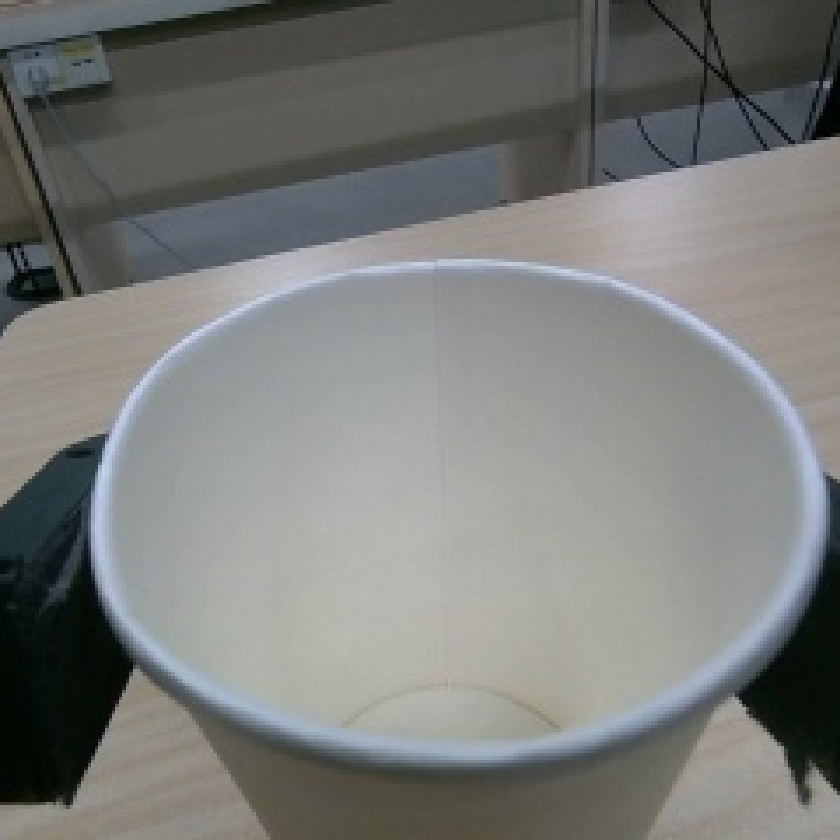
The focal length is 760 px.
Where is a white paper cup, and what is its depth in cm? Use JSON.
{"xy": [456, 523], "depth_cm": 11.4}
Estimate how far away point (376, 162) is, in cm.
161.0
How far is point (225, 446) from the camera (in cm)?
9.2
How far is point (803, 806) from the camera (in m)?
0.137
